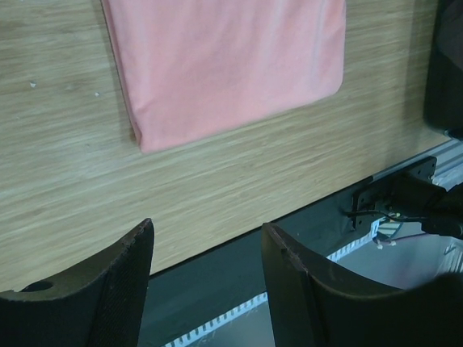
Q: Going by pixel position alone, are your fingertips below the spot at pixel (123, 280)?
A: no
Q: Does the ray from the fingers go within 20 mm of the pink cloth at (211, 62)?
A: yes
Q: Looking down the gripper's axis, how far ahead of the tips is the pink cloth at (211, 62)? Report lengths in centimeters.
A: 16.4
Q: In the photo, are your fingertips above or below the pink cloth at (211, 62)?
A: below
